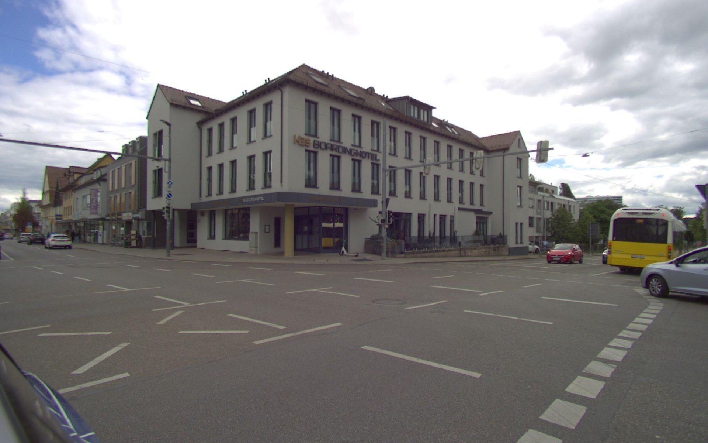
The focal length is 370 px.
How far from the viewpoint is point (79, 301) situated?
8.29 m

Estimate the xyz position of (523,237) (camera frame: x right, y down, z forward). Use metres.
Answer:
(20.40, 2.00, 42.85)

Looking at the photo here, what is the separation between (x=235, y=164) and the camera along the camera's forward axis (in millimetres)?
27392

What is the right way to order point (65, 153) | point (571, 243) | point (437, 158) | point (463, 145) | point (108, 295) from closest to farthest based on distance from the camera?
point (108, 295) → point (65, 153) → point (437, 158) → point (463, 145) → point (571, 243)

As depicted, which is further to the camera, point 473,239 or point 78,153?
point 473,239

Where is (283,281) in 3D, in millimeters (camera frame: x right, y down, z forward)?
(-2163, 1993, 12318)

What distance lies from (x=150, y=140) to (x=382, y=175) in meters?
22.4

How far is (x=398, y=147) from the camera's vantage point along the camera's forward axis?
30.3 m

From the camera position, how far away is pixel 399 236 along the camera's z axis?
30384mm

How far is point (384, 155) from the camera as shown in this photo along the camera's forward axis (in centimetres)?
2358

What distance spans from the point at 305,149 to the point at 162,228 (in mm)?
19538

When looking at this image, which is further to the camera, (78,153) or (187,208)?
(187,208)

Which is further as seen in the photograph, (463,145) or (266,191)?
(463,145)

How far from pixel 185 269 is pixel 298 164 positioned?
30.0 ft

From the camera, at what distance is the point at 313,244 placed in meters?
28.1

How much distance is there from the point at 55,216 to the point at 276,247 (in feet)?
224

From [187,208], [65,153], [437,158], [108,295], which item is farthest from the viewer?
[437,158]

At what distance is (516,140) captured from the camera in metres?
42.0

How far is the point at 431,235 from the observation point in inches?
1230

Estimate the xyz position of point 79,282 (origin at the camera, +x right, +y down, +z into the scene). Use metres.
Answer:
(-8.58, 1.94, 11.75)

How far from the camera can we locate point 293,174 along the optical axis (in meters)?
22.7

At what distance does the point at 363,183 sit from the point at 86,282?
18.6 meters

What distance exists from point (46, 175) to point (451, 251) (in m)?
89.3
